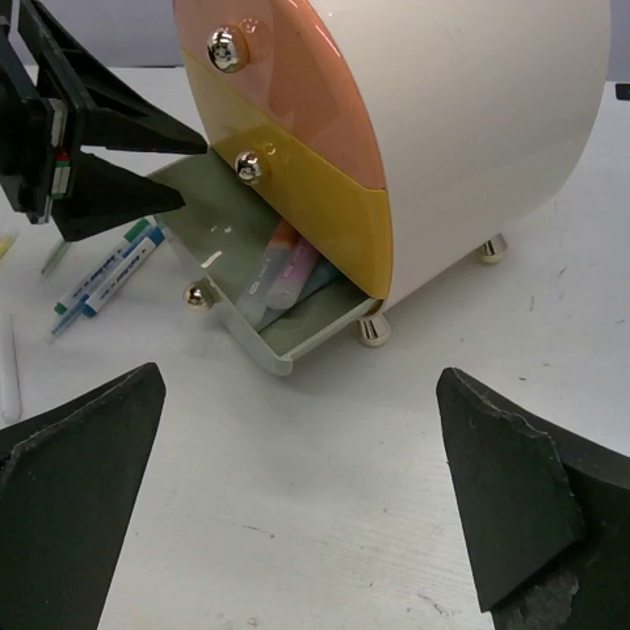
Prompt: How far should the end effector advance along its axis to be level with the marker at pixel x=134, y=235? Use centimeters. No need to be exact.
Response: 29 centimeters

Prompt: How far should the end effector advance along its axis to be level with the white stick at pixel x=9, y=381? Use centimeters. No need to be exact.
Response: 14 centimeters

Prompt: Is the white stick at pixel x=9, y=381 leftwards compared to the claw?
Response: Yep

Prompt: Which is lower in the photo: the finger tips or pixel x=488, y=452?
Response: Pixel x=488, y=452

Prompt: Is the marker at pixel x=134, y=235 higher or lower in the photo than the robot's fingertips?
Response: Higher

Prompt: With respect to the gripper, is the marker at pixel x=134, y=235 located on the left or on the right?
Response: Left

